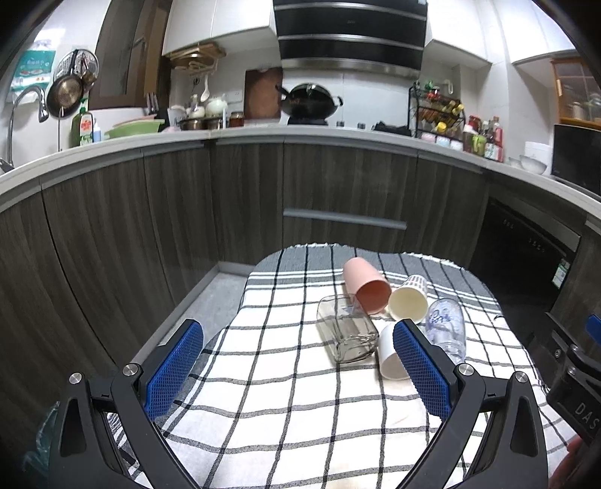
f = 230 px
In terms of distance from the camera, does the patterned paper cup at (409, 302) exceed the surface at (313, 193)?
no
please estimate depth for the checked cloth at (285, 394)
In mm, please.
250 mm
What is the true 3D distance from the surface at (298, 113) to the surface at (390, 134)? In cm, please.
52.0 cm
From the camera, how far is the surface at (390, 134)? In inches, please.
31.9 in
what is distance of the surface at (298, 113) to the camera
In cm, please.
106.0 cm
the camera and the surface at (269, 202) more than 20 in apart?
yes
